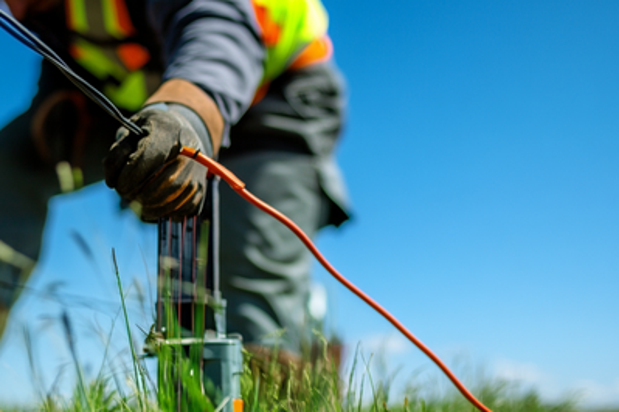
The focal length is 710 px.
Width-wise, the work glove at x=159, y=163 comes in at 10.5 cm.
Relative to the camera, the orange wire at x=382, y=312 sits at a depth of 67.2 cm.
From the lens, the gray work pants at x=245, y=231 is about 99.5 cm away.
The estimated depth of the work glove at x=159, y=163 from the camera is 64.2 cm.
